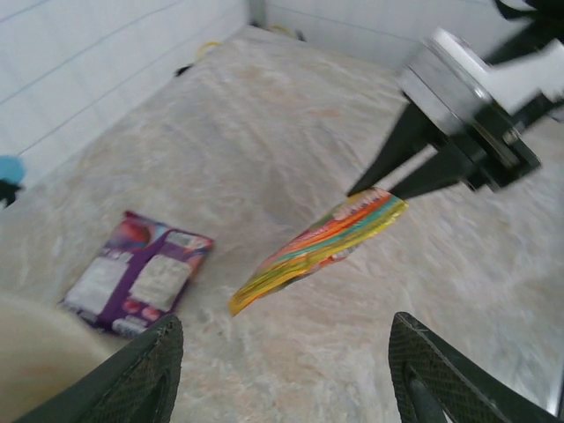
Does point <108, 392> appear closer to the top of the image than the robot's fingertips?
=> No.
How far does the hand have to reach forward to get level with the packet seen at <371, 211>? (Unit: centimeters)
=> 13.2 cm along the approach axis.
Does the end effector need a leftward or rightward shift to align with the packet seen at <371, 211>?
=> My answer: right.
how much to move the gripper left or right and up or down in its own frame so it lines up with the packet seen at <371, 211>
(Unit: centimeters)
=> You'd move 5.7 cm right and 3.0 cm down.
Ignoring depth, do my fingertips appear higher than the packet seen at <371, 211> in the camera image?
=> No.
